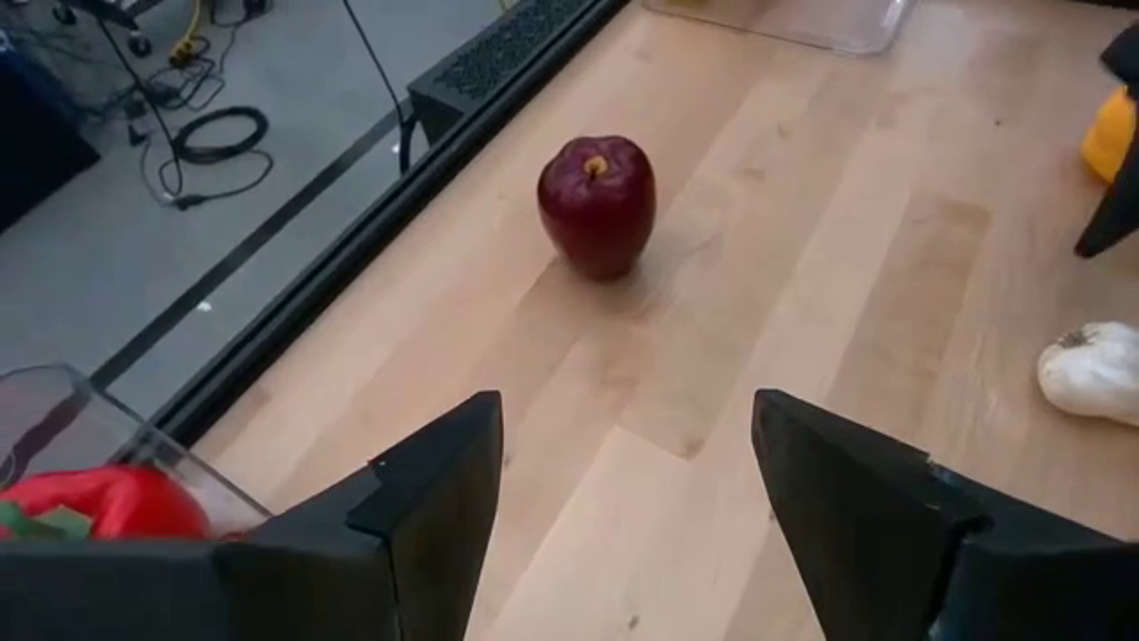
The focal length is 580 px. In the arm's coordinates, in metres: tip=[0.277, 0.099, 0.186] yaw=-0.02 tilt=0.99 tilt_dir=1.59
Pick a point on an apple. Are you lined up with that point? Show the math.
Apple: pixel (597, 203)
Spot straight below the gripper: (625, 620)
Error right in the image ≈ -0.006 m
Error up in the image ≈ 0.191 m
Image right, in the arm's axes = (cos(yaw), sin(yaw)) = (cos(-0.02), sin(-0.02)) = (1.000, -0.020)
Image up, in the arm's axes = (-sin(yaw), cos(yaw)) = (0.020, 1.000)
Move = error right × image right + error up × image up = -0.006 × (1.000, -0.020) + 0.191 × (0.020, 1.000) = (-0.002, 0.191) m
Goal = tip + move = (0.277, 0.099) + (-0.002, 0.191) = (0.275, 0.290) m
Distance to move = √((-0.002)² + 0.191²) = 0.191 m
Lined up (within 0.02 m)? 0.191 ≥ 0.02, so no
